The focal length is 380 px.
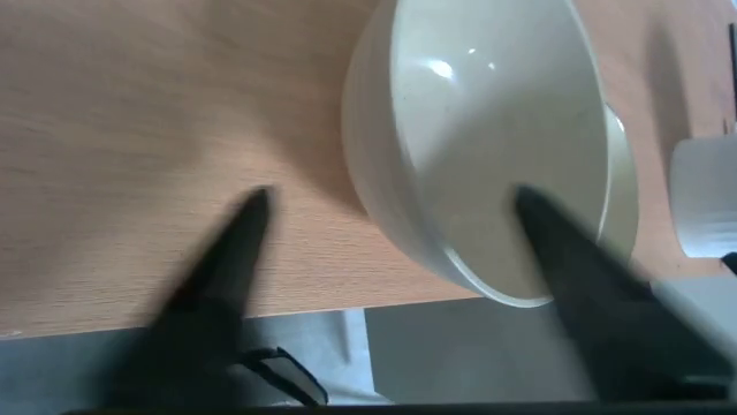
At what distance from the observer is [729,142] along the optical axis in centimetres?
43.1

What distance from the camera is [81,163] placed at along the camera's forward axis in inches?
3.91

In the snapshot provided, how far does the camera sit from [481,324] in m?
0.66

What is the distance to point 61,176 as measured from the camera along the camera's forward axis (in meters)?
0.10

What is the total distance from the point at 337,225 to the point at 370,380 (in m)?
1.05

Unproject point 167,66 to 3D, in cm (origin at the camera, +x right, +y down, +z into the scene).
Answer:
(-6.2, -4.6, 11.6)

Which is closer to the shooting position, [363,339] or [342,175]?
[342,175]

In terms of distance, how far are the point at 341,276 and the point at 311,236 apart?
0.02 metres

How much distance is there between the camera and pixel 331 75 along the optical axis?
15.5 centimetres

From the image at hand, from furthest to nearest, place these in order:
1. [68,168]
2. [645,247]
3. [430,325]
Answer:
[430,325] > [645,247] > [68,168]

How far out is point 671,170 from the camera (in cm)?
46.2

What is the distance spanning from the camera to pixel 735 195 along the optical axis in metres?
0.41

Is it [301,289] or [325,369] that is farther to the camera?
[325,369]

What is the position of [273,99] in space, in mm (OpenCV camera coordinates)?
(-34, -41, 137)

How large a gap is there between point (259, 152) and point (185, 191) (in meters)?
0.03

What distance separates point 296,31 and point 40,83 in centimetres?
8.5

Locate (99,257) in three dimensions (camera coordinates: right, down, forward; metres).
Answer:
(-0.071, 0.012, 0.099)

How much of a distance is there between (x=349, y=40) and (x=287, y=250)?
96 mm

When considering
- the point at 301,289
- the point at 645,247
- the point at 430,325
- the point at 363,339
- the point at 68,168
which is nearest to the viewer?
the point at 68,168

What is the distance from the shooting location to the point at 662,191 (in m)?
0.43

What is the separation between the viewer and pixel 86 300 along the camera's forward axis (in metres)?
0.10

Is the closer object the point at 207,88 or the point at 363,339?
the point at 207,88

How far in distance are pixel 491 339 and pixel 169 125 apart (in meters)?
0.64
